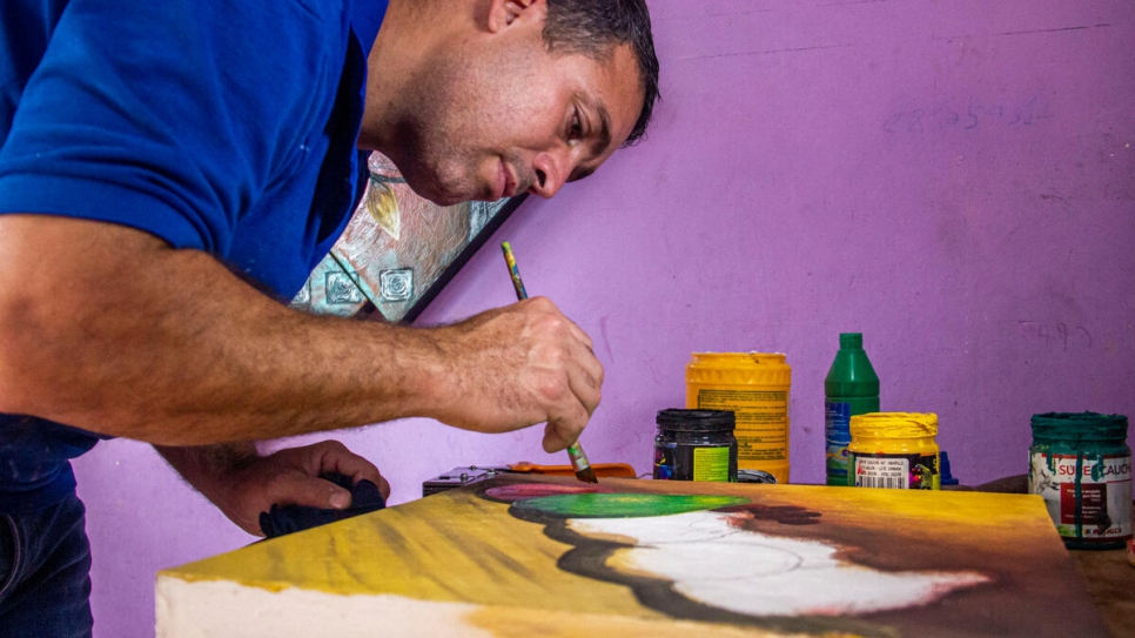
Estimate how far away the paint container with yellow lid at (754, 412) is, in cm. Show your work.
Endpoints: (779, 353), (779, 483)
Physical size ≈ 20.2 cm
Size in the image = 483 - 353 = 130 px
Focal length ≈ 910 px
Depth = focal length · physical size / size in the image = 910 · 20.2 / 130 = 141.4 cm
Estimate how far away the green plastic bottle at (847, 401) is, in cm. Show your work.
Endpoints: (847, 333), (847, 485)
Physical size ≈ 24.0 cm
Size in the image = 485 - 333 = 152 px
Depth = focal length · physical size / size in the image = 910 · 24.0 / 152 = 143.7 cm
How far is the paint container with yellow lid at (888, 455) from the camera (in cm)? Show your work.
Endpoints: (848, 450), (940, 450)
Physical size ≈ 11.2 cm
Size in the image = 940 - 848 = 92 px
Depth = focal length · physical size / size in the image = 910 · 11.2 / 92 = 110.8 cm
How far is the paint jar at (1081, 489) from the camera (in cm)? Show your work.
Endpoints: (1082, 412), (1082, 549)
Physical size ≈ 15.9 cm
Size in the image = 549 - 412 = 137 px
Depth = focal length · physical size / size in the image = 910 · 15.9 / 137 = 105.6 cm
